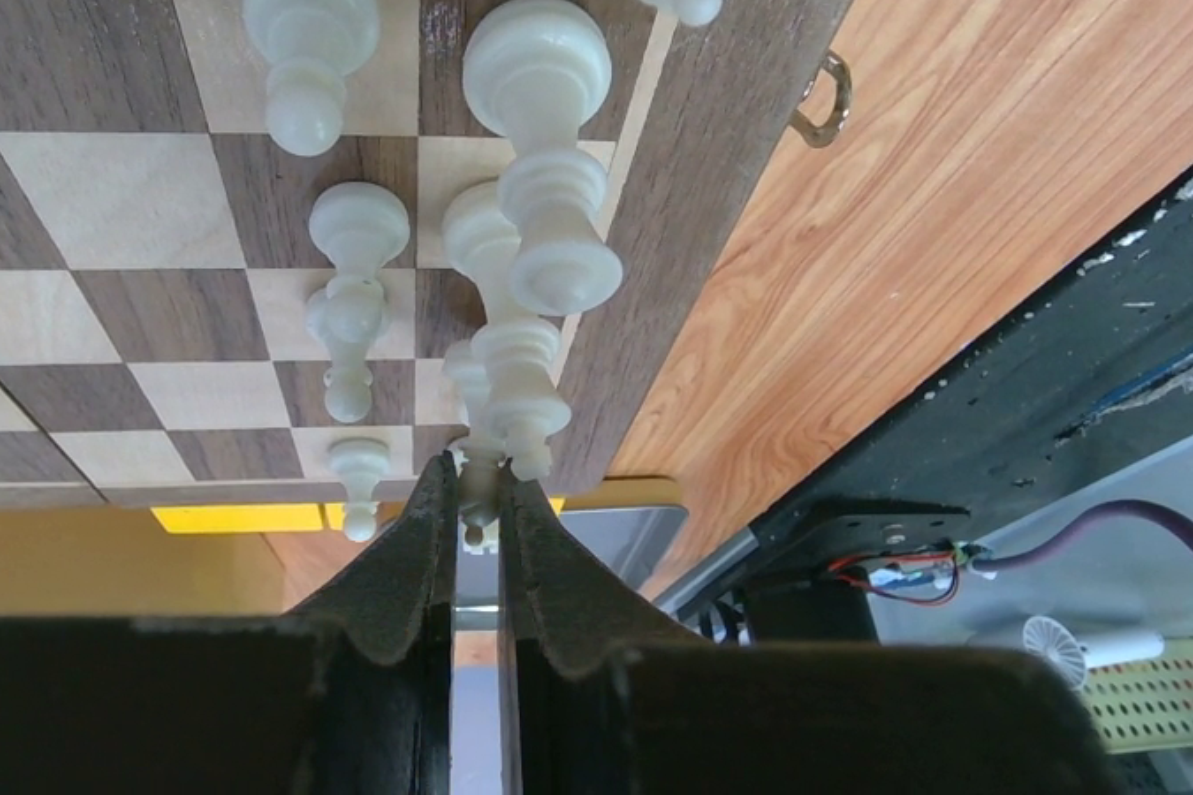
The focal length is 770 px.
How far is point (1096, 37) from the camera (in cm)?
13.2
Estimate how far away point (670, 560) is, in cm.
39.5
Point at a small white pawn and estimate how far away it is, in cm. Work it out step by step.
Position in the image: (311, 16)
Edges: (267, 58), (379, 34)
Size in the image = √((379 - 267)² + (58 - 34)²) = 115 px
Physical size ≈ 1.4 cm
Distance from the camera = focal length × physical size / size in the image = 770 × 1.4 / 115 = 9.4 cm
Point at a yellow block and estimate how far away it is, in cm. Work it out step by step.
Position in the image: (243, 516)
Edges: (160, 521), (319, 516)
Size in the image = √((319 - 160)² + (521 - 516)²) = 159 px
Physical size ≈ 4.9 cm
Distance from the camera = focal length × physical size / size in the image = 770 × 4.9 / 159 = 23.7 cm
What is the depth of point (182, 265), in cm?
13.2
